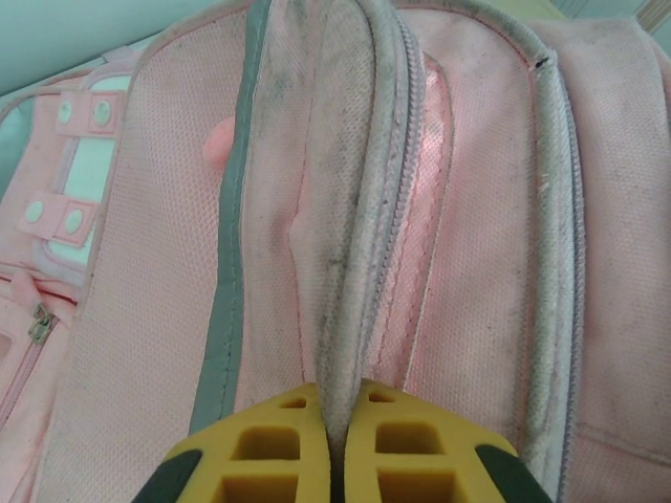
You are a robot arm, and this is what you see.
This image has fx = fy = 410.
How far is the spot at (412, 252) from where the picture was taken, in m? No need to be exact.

Close to 0.10 metres.

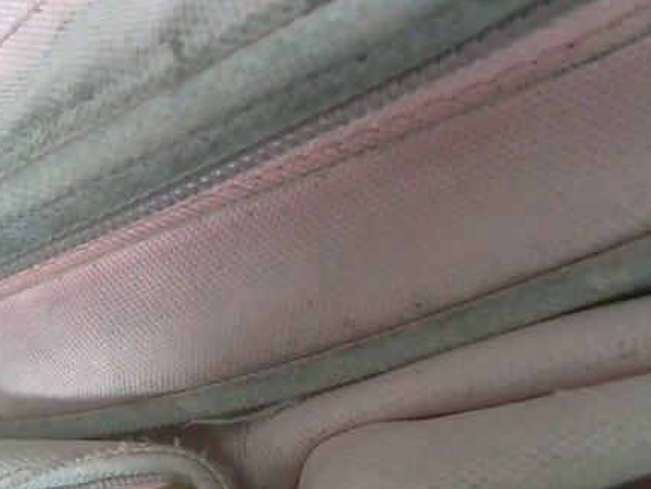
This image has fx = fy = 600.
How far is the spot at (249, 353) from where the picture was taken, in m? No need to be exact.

Close to 0.12 metres.

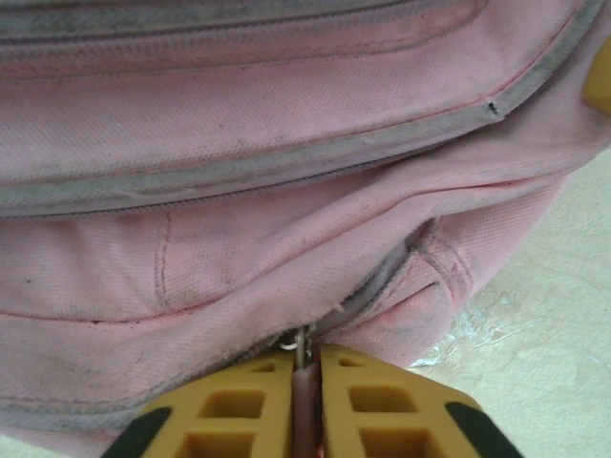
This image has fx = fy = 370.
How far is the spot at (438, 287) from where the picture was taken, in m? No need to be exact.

Close to 0.09 metres.

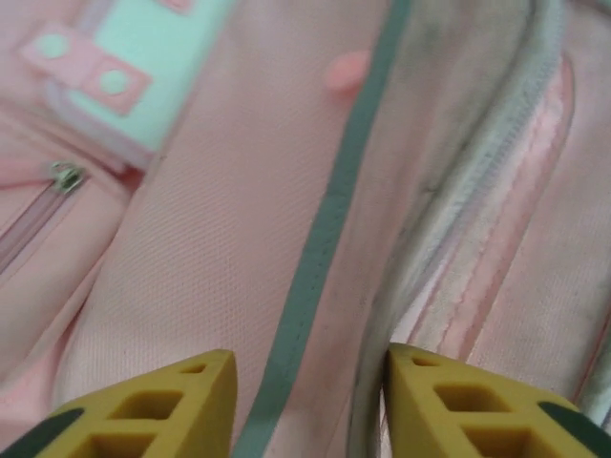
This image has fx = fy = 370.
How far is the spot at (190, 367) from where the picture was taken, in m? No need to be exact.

Close to 0.08 metres.

